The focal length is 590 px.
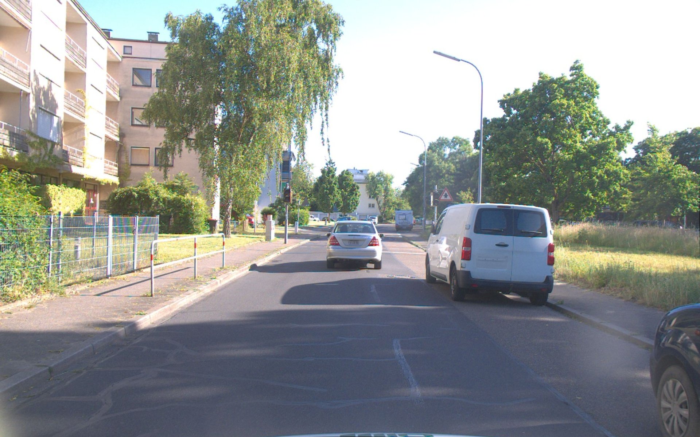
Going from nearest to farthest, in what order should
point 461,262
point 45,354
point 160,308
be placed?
point 45,354 < point 160,308 < point 461,262

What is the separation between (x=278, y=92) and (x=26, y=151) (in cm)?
1141

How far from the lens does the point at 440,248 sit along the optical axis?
13447mm

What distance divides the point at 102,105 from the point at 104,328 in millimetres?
34306

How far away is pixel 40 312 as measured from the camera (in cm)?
860

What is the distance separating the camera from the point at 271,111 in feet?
92.2

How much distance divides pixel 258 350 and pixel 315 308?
10.8ft

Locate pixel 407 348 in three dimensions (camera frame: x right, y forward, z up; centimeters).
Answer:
(61, 706, -153)

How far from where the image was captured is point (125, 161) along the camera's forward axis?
4311 centimetres

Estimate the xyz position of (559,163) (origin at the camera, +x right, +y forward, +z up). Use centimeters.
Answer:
(1561, 4517, 379)

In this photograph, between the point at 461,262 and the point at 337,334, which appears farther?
the point at 461,262

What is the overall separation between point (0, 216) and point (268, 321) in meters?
4.16

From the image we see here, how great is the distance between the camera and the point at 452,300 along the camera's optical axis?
1136 centimetres

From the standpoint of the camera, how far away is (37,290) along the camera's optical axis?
9.66 metres

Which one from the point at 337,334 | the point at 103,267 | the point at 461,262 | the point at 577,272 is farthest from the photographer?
the point at 577,272

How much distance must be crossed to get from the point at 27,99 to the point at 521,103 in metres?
35.2

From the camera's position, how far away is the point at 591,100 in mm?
47248

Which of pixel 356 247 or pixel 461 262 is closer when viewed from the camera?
pixel 461 262

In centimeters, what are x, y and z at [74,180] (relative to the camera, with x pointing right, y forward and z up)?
(-1750, 3659, 208)

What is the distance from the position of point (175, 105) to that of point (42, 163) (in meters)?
6.82

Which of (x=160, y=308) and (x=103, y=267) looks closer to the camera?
(x=160, y=308)

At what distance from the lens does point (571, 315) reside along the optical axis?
1047 centimetres

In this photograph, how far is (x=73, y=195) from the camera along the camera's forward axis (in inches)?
1417
